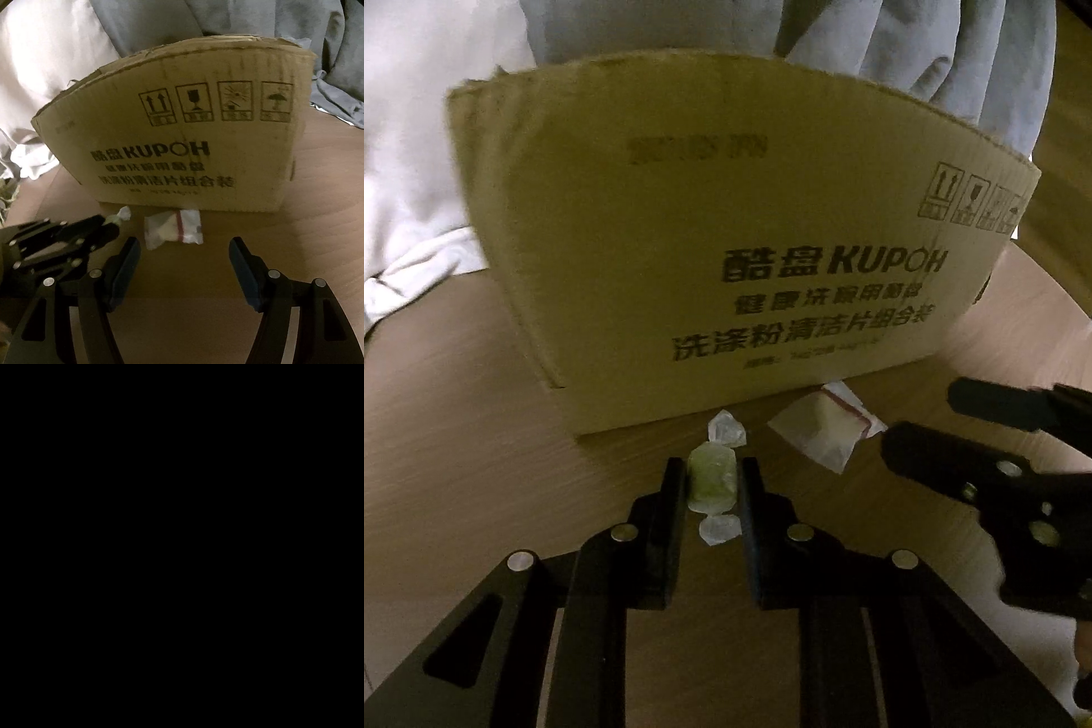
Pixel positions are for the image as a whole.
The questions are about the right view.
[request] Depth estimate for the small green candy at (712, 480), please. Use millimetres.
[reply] about 120 millimetres
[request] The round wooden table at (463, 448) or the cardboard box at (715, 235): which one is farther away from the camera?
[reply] the round wooden table
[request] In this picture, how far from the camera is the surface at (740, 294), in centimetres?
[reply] about 11.2 centimetres
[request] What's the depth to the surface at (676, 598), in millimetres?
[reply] about 114 millimetres
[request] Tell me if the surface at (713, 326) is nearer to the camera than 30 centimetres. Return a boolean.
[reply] true
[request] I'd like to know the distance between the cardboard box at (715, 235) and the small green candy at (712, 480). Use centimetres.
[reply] about 8.3 centimetres
